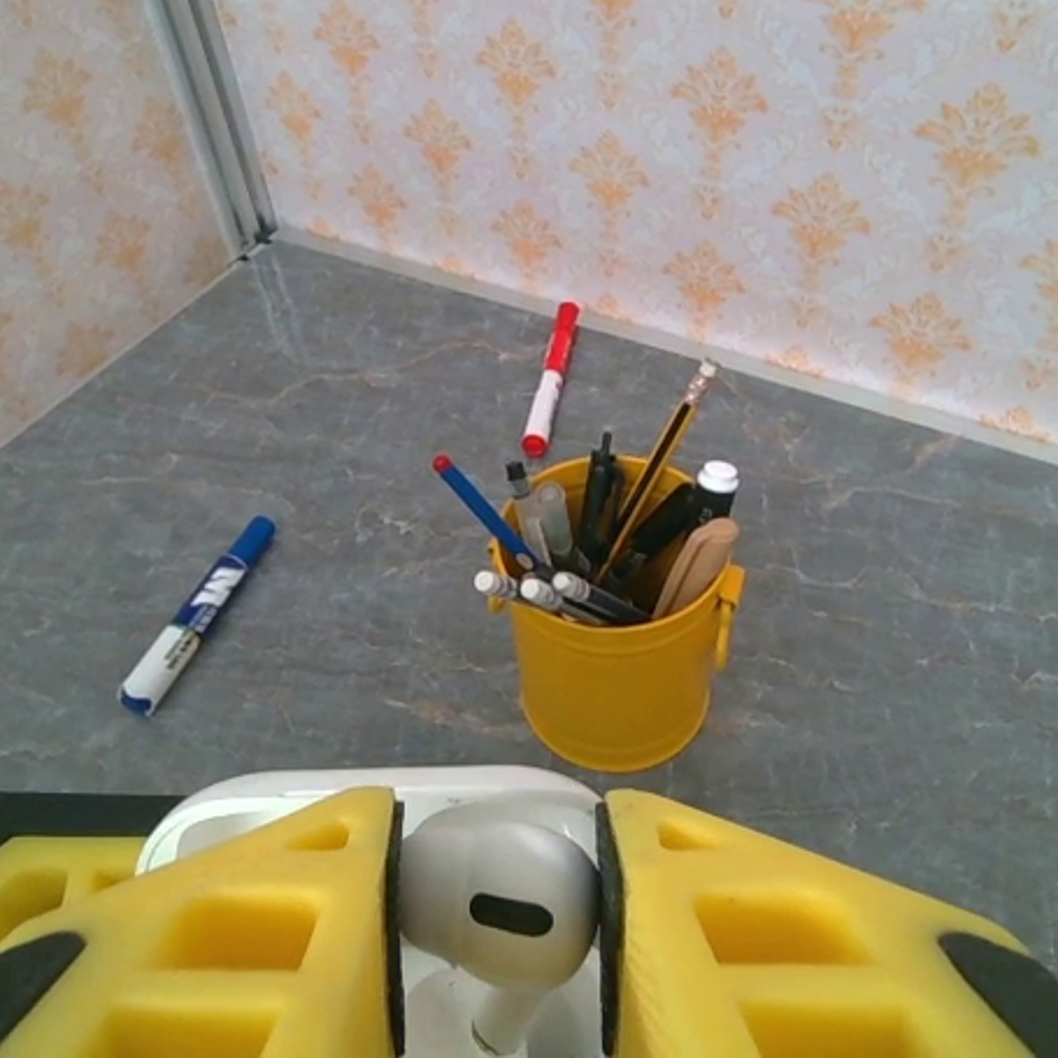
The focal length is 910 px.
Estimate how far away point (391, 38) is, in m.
0.632
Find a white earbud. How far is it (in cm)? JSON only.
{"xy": [501, 894], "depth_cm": 8.5}
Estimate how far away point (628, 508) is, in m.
0.394
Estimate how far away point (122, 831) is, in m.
0.126
